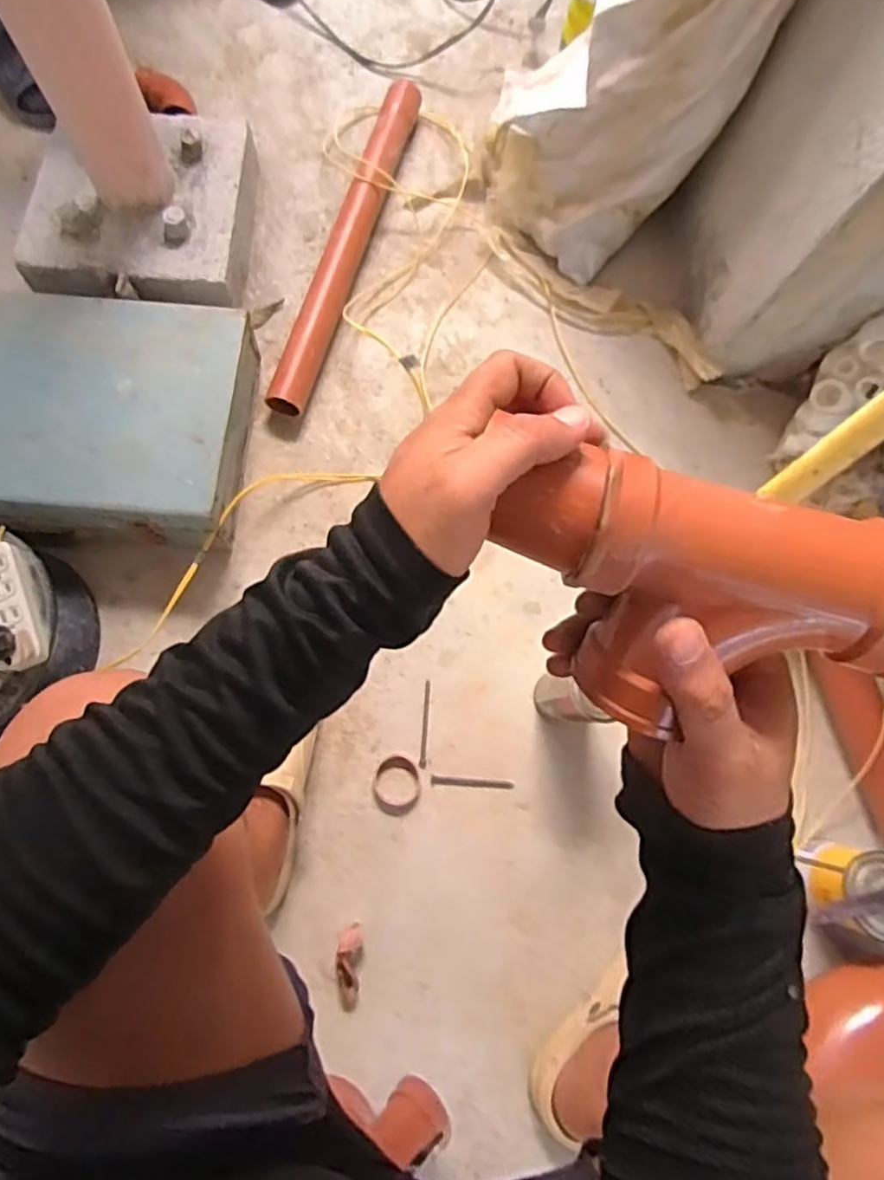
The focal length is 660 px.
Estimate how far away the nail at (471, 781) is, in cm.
81.5
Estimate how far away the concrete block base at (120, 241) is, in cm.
101.0
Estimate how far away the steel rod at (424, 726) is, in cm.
83.7
